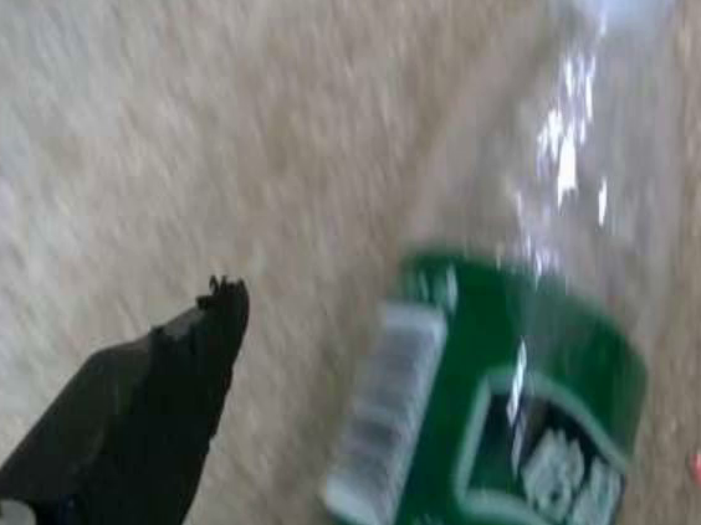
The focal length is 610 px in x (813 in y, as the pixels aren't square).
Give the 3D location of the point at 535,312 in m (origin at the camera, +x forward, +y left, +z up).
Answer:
(0.098, -0.031, -0.006)

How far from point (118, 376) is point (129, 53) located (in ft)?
0.40

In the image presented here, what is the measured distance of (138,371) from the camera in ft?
0.30

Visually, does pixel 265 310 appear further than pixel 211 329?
Yes

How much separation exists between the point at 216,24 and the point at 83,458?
13.3cm

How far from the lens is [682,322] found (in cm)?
14.8

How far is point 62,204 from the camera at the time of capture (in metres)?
0.19

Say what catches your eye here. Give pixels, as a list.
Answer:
- clear plastic bottle (522, 355)

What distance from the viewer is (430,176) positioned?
6.60 inches

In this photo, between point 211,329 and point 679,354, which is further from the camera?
point 679,354

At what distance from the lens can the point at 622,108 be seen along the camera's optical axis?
4.70 inches

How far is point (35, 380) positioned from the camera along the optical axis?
0.18 m

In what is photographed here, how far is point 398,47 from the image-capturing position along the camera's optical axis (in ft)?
0.58

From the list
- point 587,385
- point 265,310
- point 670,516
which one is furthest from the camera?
point 265,310

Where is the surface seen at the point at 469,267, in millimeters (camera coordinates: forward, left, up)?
(104, -21, -1)

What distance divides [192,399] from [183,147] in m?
0.10

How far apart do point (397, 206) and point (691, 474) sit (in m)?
0.09

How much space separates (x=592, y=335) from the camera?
9.8cm
